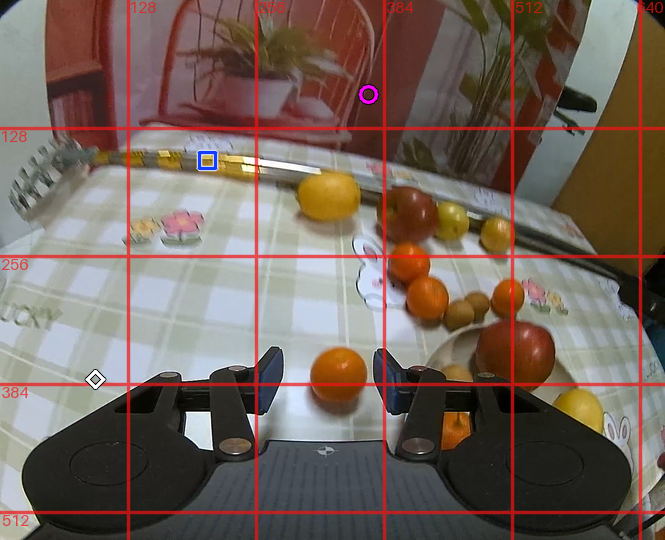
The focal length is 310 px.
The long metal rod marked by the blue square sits thirteen inches from the camera.
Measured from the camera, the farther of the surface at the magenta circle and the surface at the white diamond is the surface at the magenta circle.
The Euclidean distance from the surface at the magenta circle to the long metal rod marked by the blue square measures sixteen inches.
